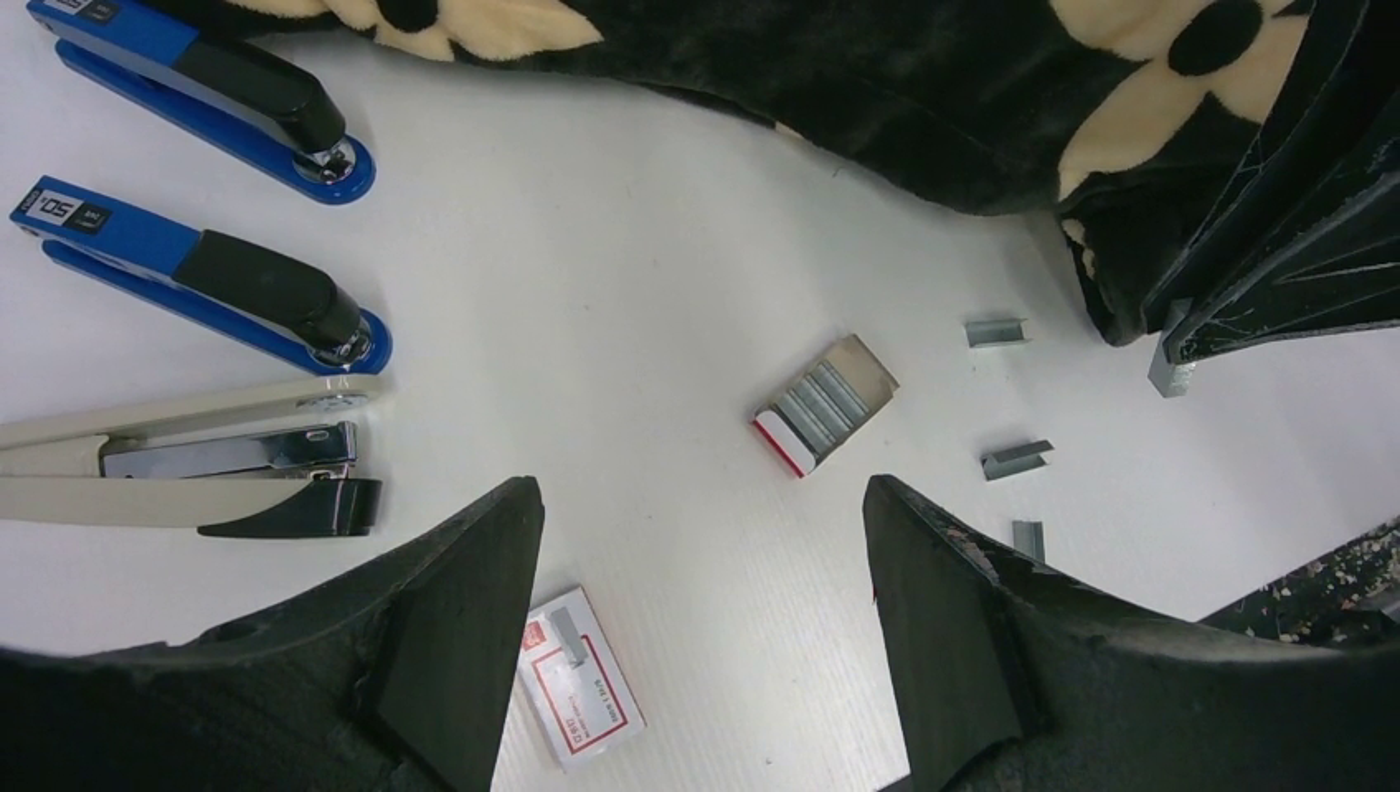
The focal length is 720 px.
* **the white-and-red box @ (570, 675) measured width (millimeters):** 38
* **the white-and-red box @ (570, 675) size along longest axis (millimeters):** 67
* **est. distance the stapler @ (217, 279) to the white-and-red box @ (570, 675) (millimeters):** 216
